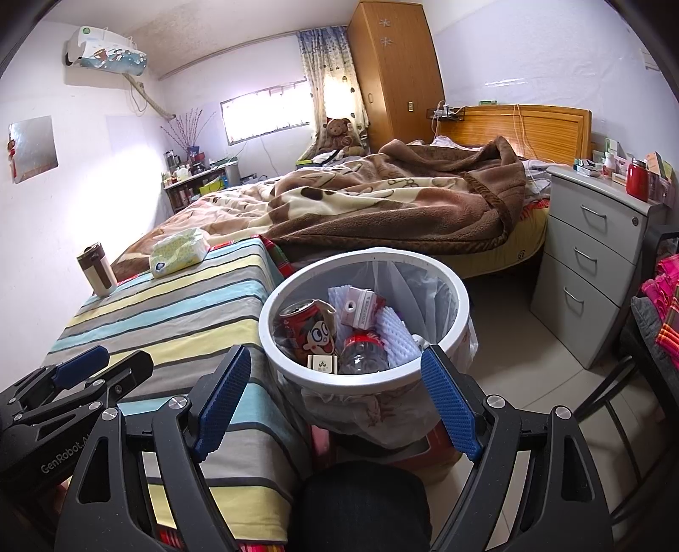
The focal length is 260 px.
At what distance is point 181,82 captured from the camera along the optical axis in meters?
1.888

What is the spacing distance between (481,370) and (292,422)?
0.693 meters

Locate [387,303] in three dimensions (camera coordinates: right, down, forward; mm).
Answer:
(83, 34, 395)

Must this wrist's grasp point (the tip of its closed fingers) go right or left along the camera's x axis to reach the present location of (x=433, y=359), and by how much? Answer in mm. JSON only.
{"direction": "right", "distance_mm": 41}

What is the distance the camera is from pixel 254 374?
0.773 feet

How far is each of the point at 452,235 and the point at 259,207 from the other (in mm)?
749

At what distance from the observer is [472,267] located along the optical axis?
719 millimetres

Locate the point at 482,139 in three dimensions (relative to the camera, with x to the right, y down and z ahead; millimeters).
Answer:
(958, -914, 1293)

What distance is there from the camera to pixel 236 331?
29.4cm

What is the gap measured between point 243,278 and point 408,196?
0.613 m

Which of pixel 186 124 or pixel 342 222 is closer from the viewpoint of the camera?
pixel 342 222

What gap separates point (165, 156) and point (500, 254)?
2970 mm

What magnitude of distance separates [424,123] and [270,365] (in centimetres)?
217.5

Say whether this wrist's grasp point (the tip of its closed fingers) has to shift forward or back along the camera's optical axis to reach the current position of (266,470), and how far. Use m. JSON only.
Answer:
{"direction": "forward", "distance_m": 0.023}

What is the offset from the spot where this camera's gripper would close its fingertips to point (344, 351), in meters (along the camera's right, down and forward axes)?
(0.013, 0.050, 0.187)

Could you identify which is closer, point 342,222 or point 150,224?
point 342,222

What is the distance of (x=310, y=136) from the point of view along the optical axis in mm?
2466

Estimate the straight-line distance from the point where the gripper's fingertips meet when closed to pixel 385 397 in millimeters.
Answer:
116

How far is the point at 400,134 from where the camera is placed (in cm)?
180.9

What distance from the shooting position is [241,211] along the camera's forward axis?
3.555 ft

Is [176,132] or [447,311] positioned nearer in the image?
[447,311]

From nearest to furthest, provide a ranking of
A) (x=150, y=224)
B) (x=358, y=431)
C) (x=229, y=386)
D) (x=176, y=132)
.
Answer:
(x=229, y=386) → (x=358, y=431) → (x=150, y=224) → (x=176, y=132)

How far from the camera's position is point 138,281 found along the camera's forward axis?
0.510m

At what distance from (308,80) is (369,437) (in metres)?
2.851

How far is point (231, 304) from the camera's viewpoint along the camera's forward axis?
346 millimetres

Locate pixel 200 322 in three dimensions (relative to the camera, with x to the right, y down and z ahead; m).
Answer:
(-0.181, 0.056, 0.321)

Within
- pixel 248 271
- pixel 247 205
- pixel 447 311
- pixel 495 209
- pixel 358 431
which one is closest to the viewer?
pixel 358 431
